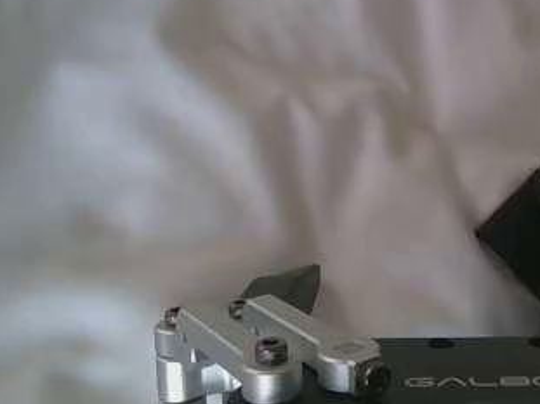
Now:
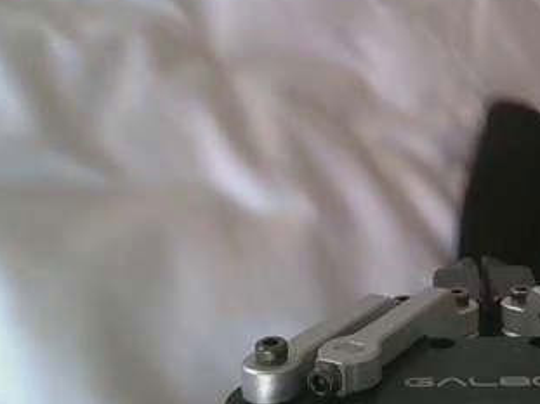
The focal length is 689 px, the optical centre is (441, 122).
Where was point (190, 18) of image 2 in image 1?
[412, 85]
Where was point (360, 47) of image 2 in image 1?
out of view
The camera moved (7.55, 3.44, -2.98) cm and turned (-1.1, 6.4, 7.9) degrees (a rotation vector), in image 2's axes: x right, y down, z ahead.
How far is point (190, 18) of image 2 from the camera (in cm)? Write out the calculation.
Same point in image 1: (412, 85)
Lens distortion: small
Without the rotation = (412, 85) rotated by (1.1, -6.4, -7.9) degrees = (329, 81)
Disparity in x = 329 - 190 = 139 px
Pixels from centre = 329 - 441 = -112 px
Depth = (focal length * move right - pixels from centre * move ahead) / disparity = (689 * 7.55 - (-112) * (-2.98)) / 139 = (5201.95 - 333.76) / 139 = 4868.19 / 139 = 35.0 cm
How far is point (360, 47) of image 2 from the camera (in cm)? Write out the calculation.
Same point in image 1: out of view, so can't triangulate
Depth ~ 39.7 cm
